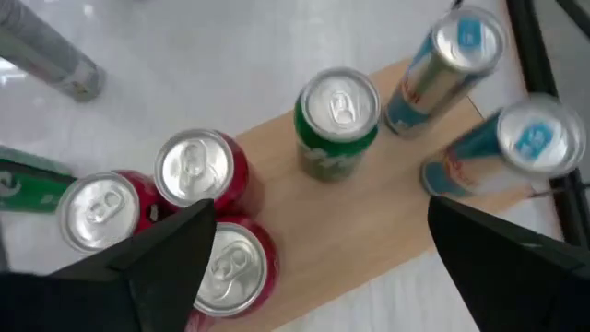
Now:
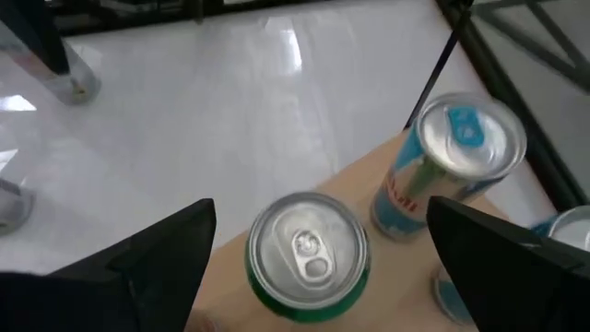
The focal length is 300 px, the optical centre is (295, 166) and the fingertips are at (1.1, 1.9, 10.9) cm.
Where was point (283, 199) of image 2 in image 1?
[325, 72]
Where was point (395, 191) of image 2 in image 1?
[406, 86]
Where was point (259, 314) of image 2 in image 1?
[291, 173]
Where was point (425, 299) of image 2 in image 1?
[413, 179]
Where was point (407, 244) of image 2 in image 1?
[408, 140]
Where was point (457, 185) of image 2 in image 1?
[454, 77]
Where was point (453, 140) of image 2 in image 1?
[457, 43]
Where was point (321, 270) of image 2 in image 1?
[347, 117]
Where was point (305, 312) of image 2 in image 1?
[334, 144]
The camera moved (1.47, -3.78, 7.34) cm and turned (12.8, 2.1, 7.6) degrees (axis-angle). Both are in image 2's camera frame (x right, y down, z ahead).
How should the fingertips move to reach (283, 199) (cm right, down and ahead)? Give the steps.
Same point in image 1: (325, 72)
Lens distortion: small
With the camera's turn undone = (325, 72) rotated by (-12.8, -2.1, -7.6) degrees = (305, 140)
Parallax in y = 140 - 199 = -59 px
Pixels from centre = 140 - 166 = -26 px
Depth = (focal length · move down - pixels from centre · move ahead) / parallax = (300 · (-3.78) - (-26) · 7.34) / (-59) = (-1134 - (-190.84)) / (-59) = -943.16 / (-59) = 16.0 cm
Right of the camera = (x - centre x) · depth / focal length = (283 - 295) · 16.0 / 300 = -0.6 cm
Down from the camera = (y - centre y) · depth / focal length = (199 - 166) · 16.0 / 300 = 1.8 cm
Offset = (right, down, depth) - fingertips = (-0.6, 1.8, 16.0) - (1.1, 1.9, 10.9) = (-1.7, -0.1, 5.1) cm
Between the fingers? no
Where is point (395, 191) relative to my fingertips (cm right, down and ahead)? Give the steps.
Same point in image 1: (406, 86)
Lens distortion: small
With the camera's turn undone = (406, 86) rotated by (-12.8, -2.1, -7.6) degrees = (383, 143)
Parallax in y = 143 - 191 = -48 px
Pixels from centre = 143 - 166 = -23 px
Depth = (focal length · move down - pixels from centre · move ahead) / parallax = (300 · (-3.78) - (-23) · 7.34) / (-48) = (-1134 - (-168.82)) / (-48) = -965.18 / (-48) = 20.1 cm
Right of the camera = (x - centre x) · depth / focal length = (395 - 295) · 20.1 / 300 = 6.7 cm
Down from the camera = (y - centre y) · depth / focal length = (191 - 166) · 20.1 / 300 = 1.7 cm
Offset = (right, down, depth) - fingertips = (6.7, 1.7, 20.1) - (1.1, 1.9, 10.9) = (5.6, -0.2, 9.2) cm
Between the fingers? no
